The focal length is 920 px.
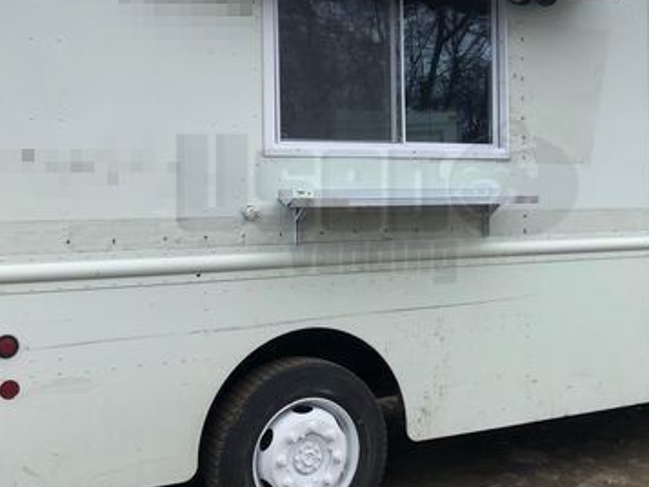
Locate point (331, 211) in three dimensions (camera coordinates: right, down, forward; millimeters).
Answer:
(35, -148, 4263)

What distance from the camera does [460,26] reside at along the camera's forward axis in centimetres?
463

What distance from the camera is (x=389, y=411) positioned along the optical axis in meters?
6.65

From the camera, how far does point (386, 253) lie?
14.6 ft

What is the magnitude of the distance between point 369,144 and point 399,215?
38 cm

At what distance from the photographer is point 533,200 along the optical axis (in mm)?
4665

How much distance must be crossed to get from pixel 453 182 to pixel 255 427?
152cm

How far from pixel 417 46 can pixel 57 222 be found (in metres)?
1.91

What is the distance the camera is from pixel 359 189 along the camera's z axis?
427 cm

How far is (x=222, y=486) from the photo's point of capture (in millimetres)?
4064

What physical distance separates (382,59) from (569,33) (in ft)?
3.88

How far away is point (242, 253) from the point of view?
410 centimetres

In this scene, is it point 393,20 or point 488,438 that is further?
point 488,438

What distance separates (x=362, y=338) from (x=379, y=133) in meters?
0.98

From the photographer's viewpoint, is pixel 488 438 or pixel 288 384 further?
pixel 488 438

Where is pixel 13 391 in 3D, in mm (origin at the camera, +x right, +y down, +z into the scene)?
(-1203, 572, 3706)

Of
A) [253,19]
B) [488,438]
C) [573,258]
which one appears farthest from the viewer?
[488,438]

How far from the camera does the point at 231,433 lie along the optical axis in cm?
406

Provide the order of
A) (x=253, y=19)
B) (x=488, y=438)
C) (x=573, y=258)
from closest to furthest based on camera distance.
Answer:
(x=253, y=19) < (x=573, y=258) < (x=488, y=438)

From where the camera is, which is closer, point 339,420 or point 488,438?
point 339,420

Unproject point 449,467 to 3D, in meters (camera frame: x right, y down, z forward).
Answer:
(0.74, 1.32, 5.46)

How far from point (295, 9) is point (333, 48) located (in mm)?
250

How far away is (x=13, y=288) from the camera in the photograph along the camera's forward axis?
368 centimetres
